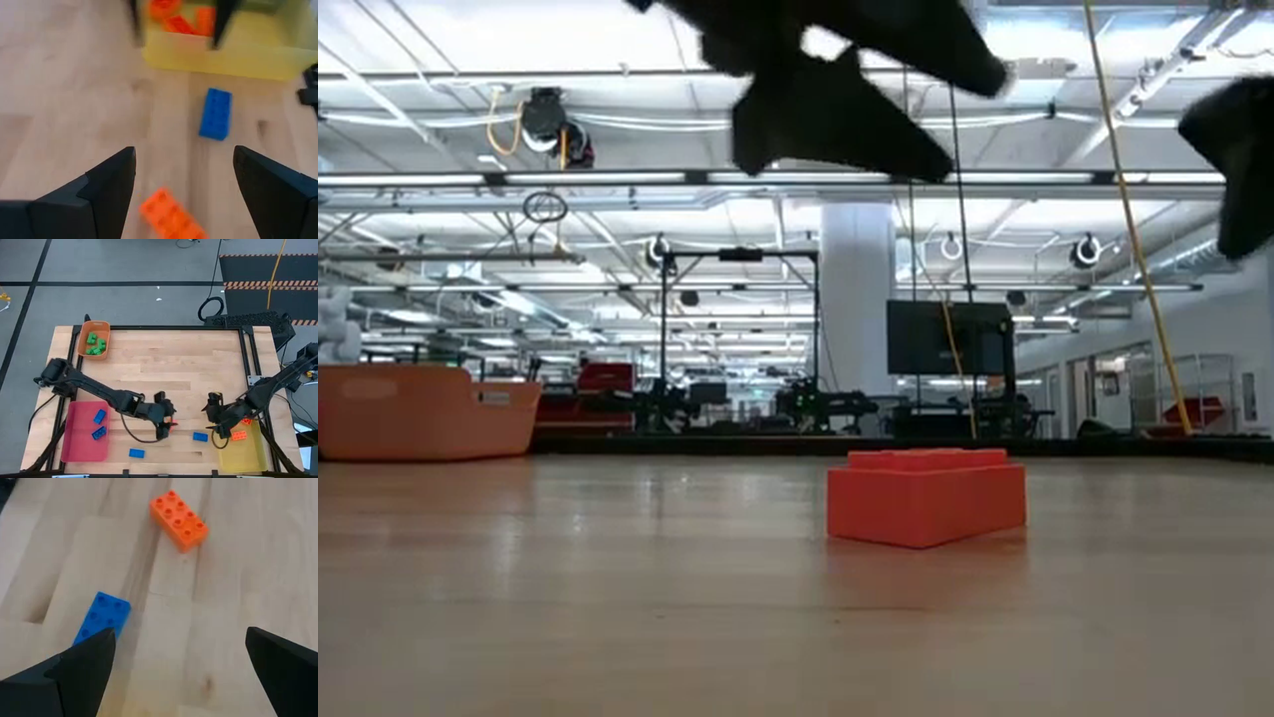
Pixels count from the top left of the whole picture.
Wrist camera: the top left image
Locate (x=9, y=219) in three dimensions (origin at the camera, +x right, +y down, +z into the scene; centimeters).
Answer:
(-2.5, 1.7, 3.6)

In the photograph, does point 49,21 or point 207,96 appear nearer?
point 207,96

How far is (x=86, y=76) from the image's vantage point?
11.22 inches

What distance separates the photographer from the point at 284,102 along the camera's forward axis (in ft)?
0.980

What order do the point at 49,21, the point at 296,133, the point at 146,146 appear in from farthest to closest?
the point at 49,21 → the point at 296,133 → the point at 146,146

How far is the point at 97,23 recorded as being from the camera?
1.105 feet

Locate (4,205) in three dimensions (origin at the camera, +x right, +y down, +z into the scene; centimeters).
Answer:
(-2.6, 1.4, 3.6)

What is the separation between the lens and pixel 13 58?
287mm

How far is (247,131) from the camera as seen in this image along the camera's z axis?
10.62 inches

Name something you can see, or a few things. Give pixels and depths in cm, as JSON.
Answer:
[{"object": "small orange studded plastic brick", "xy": [172, 213], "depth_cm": 19.8}]

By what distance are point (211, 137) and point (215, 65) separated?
0.102 metres

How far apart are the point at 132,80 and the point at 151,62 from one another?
0.119 feet

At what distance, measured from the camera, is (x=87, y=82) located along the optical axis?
0.922 feet

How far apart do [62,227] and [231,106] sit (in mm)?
270

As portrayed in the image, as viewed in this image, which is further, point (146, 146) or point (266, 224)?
point (146, 146)

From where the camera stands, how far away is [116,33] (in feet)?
1.081

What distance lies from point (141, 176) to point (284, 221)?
0.174 m

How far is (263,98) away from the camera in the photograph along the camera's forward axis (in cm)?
29.8
